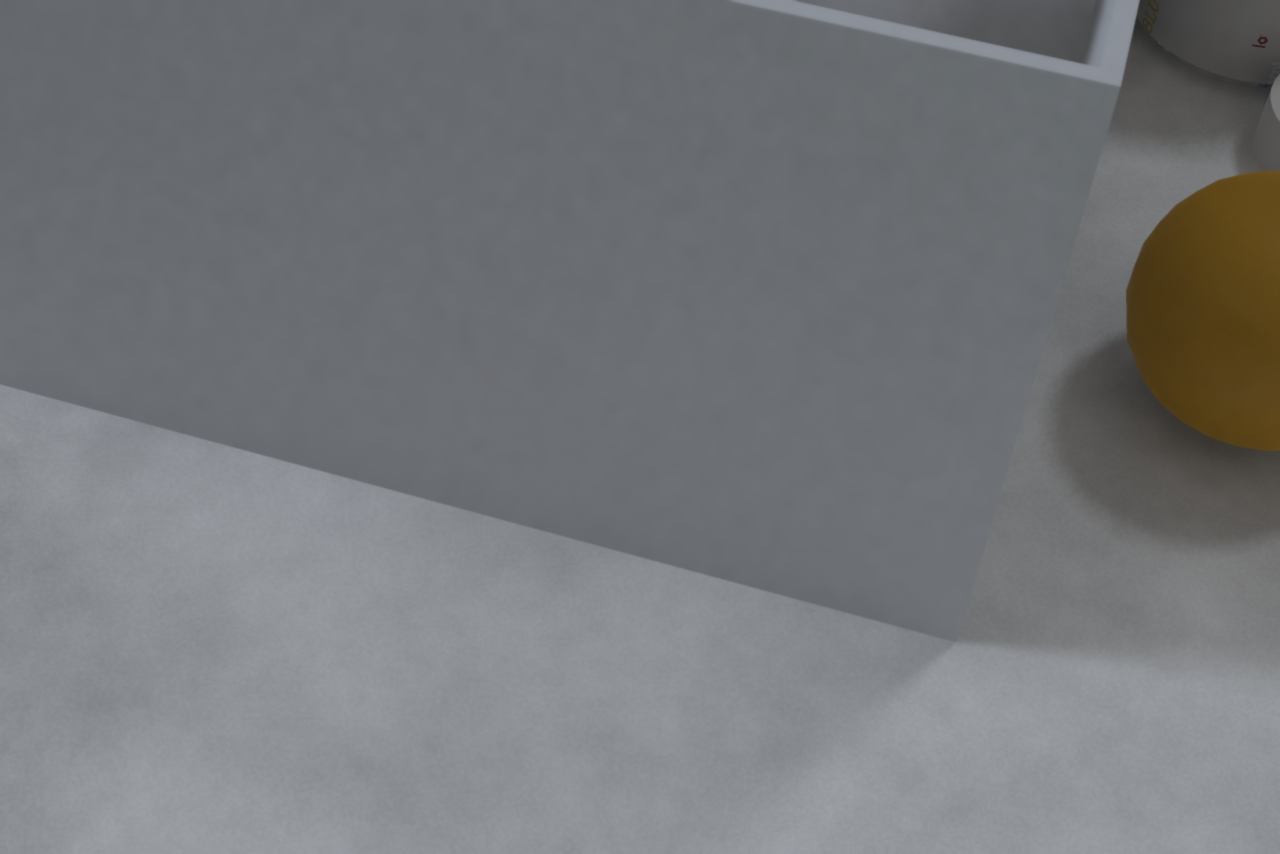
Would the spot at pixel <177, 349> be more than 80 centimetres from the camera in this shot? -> no
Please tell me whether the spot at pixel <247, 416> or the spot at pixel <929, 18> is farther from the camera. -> spot at pixel <929, 18>
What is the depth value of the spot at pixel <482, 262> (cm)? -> 41.6
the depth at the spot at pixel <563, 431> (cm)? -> 44.9
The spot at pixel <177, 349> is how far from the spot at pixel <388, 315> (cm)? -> 6.5
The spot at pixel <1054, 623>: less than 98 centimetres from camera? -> yes
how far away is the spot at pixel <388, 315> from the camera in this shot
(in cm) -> 43.8
